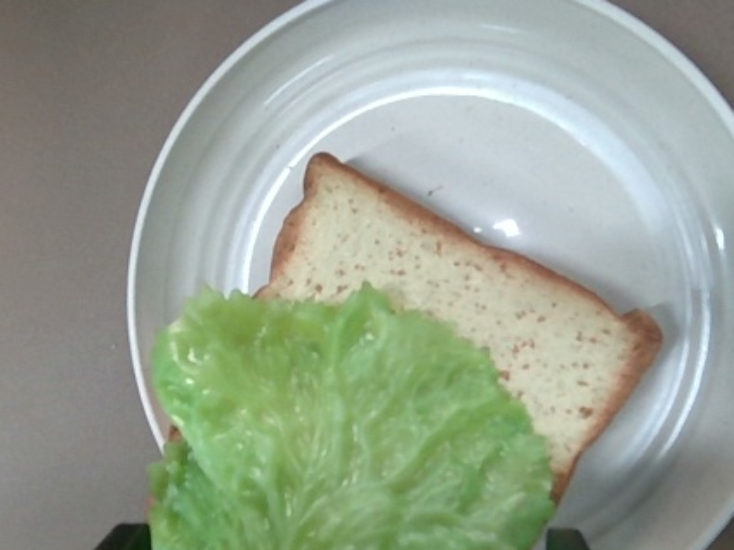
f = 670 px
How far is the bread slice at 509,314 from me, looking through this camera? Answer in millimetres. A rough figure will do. Around 188 millimeters.
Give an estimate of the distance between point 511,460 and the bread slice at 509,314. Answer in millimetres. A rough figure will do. Best guess: 40 millimeters.
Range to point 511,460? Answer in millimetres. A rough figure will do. It's about 179 millimeters away.
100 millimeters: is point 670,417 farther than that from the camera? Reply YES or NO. YES
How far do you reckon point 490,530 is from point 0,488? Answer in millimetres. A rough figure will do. ~219 millimeters
